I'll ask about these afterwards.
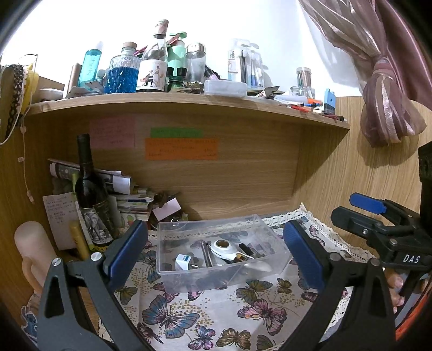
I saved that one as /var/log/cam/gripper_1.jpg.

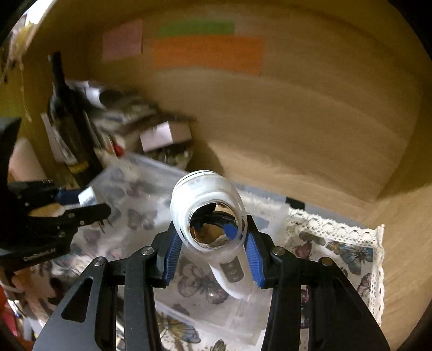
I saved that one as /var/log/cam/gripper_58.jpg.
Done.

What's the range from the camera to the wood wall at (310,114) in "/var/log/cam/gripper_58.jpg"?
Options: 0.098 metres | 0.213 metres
0.213 metres
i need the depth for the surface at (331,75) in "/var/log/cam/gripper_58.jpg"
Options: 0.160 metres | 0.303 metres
0.160 metres
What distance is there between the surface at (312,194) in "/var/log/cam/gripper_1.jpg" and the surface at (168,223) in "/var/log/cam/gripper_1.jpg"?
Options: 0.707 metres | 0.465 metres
0.465 metres
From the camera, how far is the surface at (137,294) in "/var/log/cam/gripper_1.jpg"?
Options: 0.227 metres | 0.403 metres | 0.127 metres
0.227 metres
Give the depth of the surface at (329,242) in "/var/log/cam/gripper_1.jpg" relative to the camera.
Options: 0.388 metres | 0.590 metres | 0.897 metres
0.388 metres
